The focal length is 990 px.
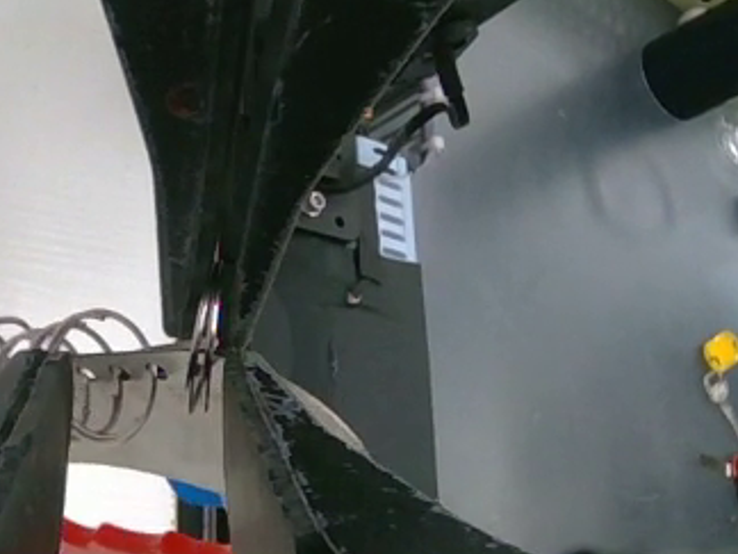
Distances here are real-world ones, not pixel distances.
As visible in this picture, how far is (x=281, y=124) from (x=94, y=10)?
409 mm

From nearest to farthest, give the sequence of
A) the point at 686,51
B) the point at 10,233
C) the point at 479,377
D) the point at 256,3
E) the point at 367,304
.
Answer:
the point at 256,3 → the point at 10,233 → the point at 367,304 → the point at 479,377 → the point at 686,51

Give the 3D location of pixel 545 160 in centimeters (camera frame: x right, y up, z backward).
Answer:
(11.3, 7.8, -69.8)

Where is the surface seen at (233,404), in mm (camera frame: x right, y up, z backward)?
(-16, -15, -119)

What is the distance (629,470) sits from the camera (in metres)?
0.655

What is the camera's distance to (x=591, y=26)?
790 mm

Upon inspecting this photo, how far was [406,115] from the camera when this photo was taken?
0.600 metres

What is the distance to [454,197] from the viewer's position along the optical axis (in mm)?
625

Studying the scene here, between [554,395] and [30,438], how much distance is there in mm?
550

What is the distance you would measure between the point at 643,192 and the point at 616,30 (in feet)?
0.458

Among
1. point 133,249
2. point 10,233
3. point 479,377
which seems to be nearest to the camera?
point 10,233

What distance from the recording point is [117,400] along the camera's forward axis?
0.552 ft

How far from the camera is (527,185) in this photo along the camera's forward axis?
677 millimetres

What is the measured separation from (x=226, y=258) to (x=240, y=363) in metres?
0.015

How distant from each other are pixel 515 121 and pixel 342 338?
23.8 cm

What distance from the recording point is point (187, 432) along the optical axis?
0.539 ft

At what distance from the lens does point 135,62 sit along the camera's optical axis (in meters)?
0.111

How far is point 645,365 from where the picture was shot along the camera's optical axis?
699mm

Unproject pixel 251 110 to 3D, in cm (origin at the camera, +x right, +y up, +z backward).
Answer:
(-1.4, 2.0, -11.9)

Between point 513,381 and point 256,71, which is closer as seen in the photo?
point 256,71

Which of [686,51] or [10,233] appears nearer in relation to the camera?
[10,233]

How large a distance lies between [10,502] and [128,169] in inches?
15.83
